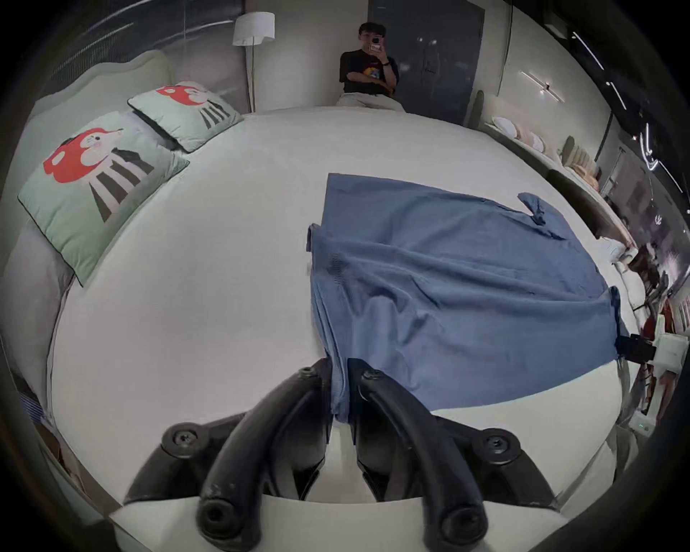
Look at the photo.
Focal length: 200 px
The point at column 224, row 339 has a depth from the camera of 15.8 cm.
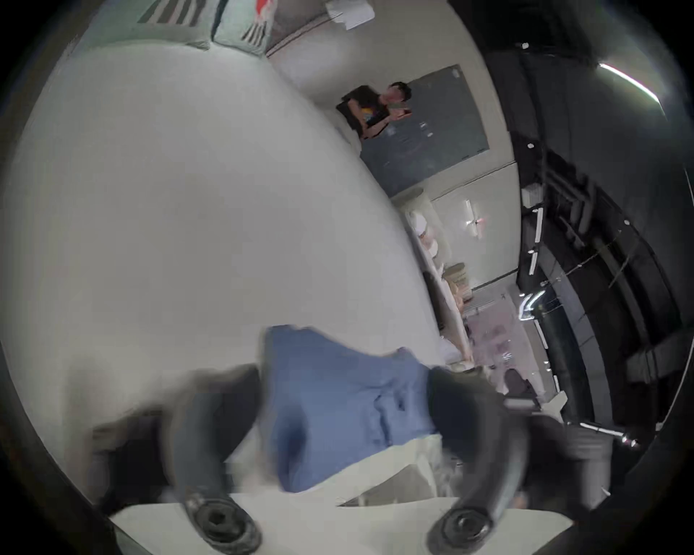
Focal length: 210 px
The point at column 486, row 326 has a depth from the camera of 580.2 cm.
